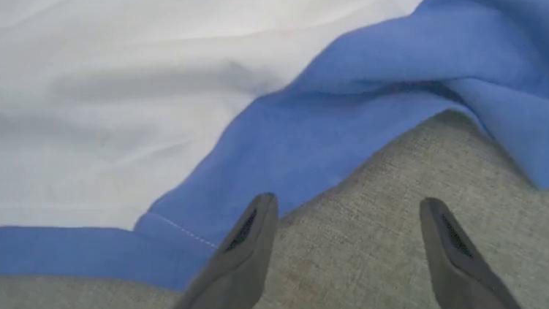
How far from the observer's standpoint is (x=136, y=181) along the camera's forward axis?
14.8cm

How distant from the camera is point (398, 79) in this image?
116mm

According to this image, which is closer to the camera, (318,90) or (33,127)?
(318,90)

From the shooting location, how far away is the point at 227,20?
0.477ft

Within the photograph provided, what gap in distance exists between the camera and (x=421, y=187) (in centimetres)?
12.0

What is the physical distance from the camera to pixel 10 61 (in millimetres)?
169

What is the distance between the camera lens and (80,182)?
0.158 meters

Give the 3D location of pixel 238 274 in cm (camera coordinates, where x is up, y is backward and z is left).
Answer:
(-2.6, -7.8, 0.7)

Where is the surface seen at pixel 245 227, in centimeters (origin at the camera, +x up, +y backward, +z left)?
(-1.8, -9.2, 0.7)

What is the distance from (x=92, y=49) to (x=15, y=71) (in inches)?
1.31

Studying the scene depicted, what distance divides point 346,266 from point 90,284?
3.97 inches

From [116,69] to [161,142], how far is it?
29 mm

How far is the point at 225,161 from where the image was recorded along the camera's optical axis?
5.33 inches

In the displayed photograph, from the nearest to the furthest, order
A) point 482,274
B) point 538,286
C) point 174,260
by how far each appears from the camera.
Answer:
point 482,274 → point 538,286 → point 174,260

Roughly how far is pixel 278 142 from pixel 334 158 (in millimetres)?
22

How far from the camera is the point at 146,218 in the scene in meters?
0.143

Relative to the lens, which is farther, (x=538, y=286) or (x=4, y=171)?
(x=4, y=171)

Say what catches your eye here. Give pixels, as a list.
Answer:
- blue band (48,250)
